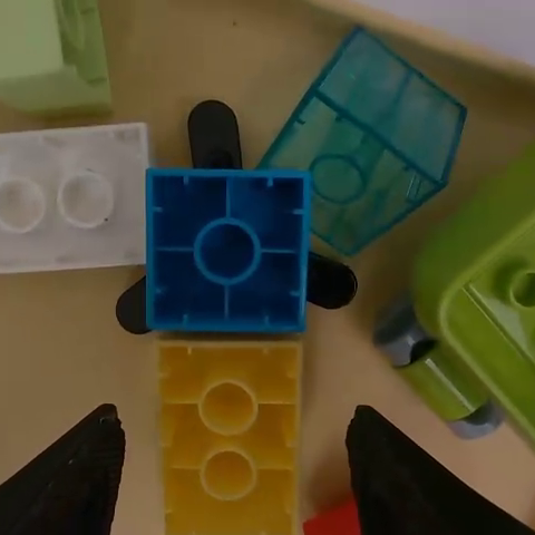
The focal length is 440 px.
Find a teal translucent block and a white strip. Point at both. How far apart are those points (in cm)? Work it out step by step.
Teal translucent block: at (366, 140), depth: about 8.6 cm
White strip: at (10, 201), depth: about 10.0 cm
Difference across the image: about 7.9 cm
Depth difference = 10.0 - 8.6 = 1.4 cm
Distance = sqrt(difference across the image^2 + depth difference^2) = sqrt(7.9^2 + 1.4^2) = 8.0 cm
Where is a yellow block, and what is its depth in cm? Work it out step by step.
Pixel: (229, 435)
Edge pixels: (161, 436), (297, 436)
Size in pixels = 297 - 161 = 136 px
Real size: about 3.0 cm
Distance = focal length * real size / size in pixels = 440 * 3.0 / 136 = 9.7 cm
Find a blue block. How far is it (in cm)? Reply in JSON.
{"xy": [226, 250], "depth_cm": 9.0}
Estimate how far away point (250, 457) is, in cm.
9.2
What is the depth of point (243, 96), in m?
0.109
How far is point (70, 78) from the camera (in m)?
0.086
